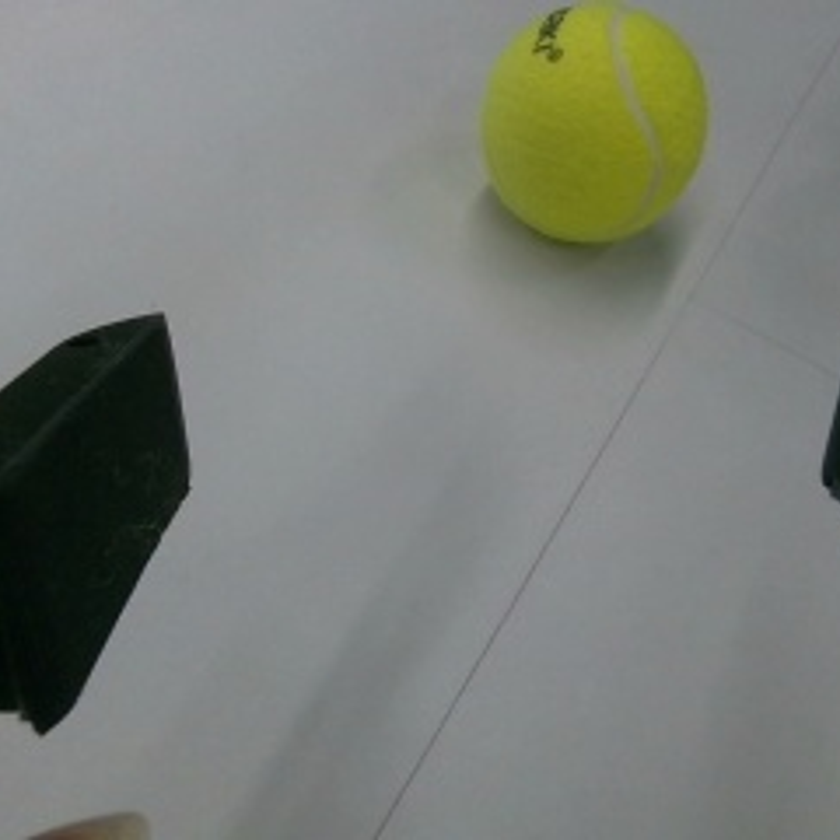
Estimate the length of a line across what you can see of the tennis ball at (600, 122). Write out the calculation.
Real span ≈ 6.0 cm
Edge pixels: (484, 122), (705, 122)
Apparent span = 705 − 484 = 221 px
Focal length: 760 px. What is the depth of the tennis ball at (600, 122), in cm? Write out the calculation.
Depth = focal length × real span ÷ apparent span = 760 × 6.0 ÷ 221 = 20.6 cm
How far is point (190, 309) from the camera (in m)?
0.212
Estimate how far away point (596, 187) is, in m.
0.204
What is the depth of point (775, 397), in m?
0.222
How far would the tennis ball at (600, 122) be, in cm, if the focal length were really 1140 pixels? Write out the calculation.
Depth = focal length × real span ÷ apparent span = 1140 × 6.0 ÷ 221 = 31.0 cm
